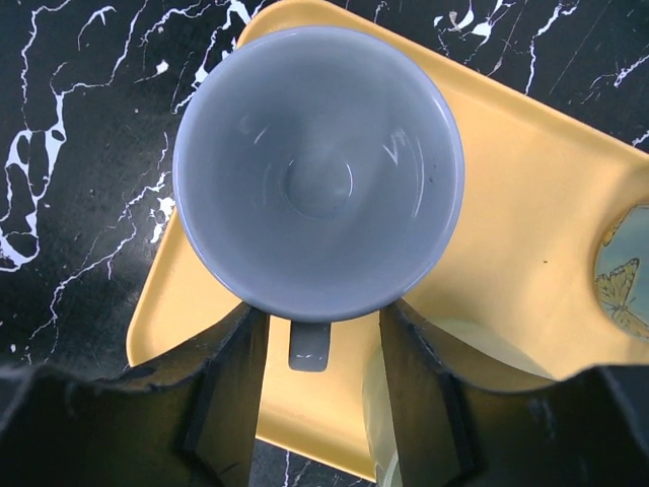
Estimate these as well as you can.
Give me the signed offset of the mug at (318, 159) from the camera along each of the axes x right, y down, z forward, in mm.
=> (-4, -32, 146)
